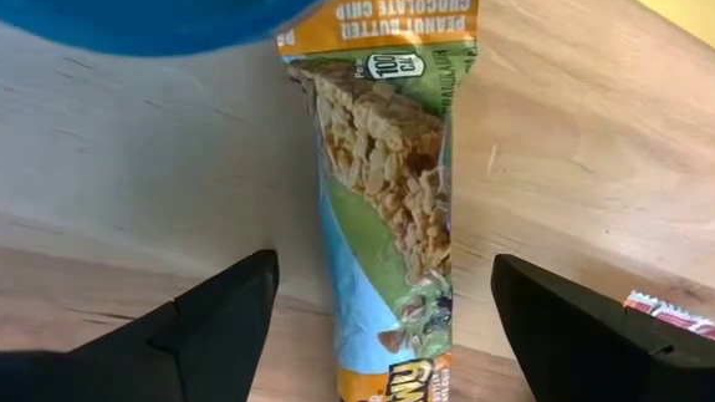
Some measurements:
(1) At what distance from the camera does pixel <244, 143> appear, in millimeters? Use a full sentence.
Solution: The distance between the lens and pixel <244, 143> is 90 mm.
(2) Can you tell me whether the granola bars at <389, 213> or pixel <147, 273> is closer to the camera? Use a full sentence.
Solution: Of pixel <147, 273> and the granola bars at <389, 213>, the one nearer the lens is the granola bars at <389, 213>.
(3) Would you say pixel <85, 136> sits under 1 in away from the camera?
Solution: no
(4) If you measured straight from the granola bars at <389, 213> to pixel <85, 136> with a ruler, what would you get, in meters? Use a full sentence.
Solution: The straight-line distance between the granola bars at <389, 213> and pixel <85, 136> is 0.07 m.
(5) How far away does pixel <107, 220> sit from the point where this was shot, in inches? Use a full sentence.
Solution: From where the picture was taken, pixel <107, 220> is about 4 in away.
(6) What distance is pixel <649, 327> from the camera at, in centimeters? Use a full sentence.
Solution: The distance between the lens and pixel <649, 327> is 7 cm.
